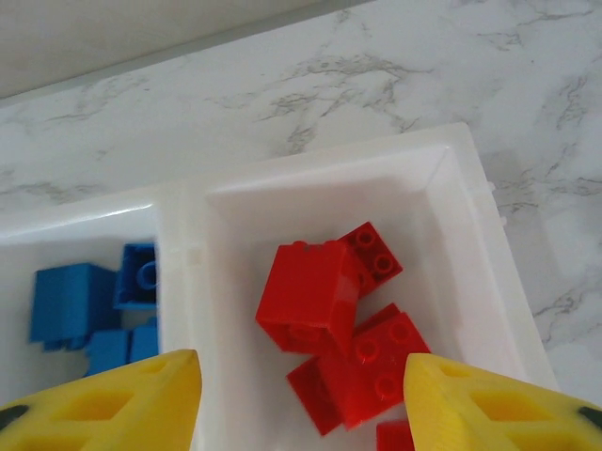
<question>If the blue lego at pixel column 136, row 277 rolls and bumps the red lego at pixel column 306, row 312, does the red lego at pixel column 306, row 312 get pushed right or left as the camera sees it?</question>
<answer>right</answer>
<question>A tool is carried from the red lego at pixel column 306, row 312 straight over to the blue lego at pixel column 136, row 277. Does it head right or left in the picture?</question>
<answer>left</answer>
